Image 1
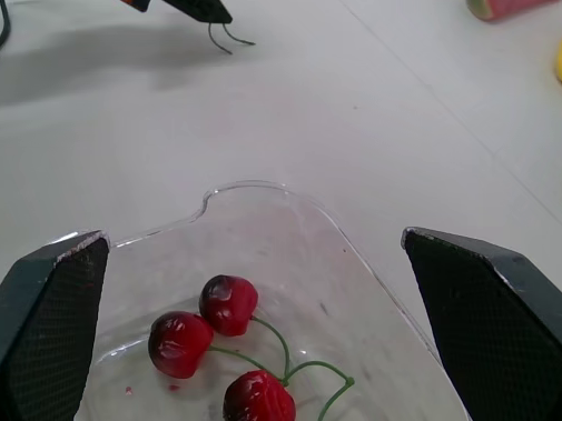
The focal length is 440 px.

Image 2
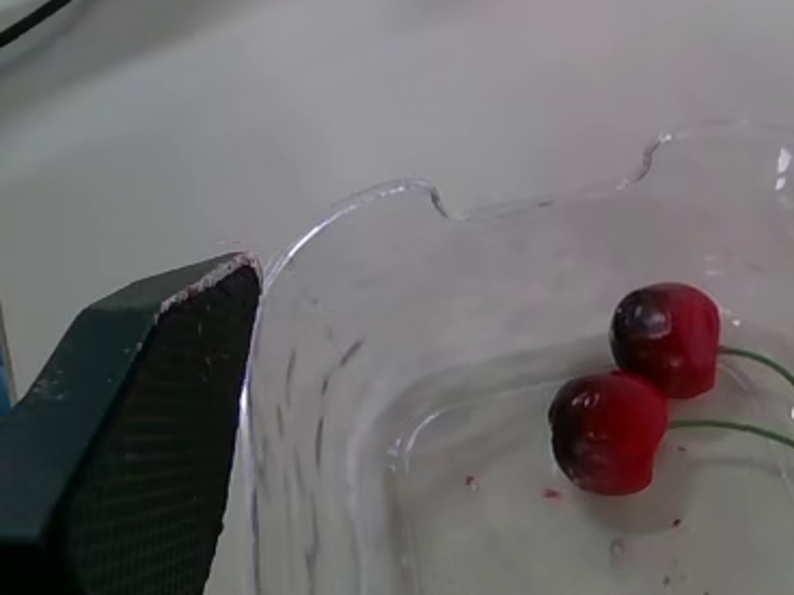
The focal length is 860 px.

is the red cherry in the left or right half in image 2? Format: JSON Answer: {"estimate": "right"}
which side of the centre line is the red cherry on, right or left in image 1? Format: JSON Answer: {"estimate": "left"}
